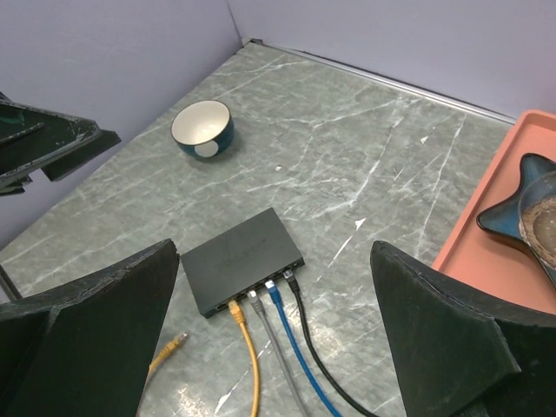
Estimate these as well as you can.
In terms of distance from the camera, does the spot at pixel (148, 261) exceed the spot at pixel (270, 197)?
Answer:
no
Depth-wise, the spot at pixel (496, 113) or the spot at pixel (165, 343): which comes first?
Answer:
spot at pixel (165, 343)
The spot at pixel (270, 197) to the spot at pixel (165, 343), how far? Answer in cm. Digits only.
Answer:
27
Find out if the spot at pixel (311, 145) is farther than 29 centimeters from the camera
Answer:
yes
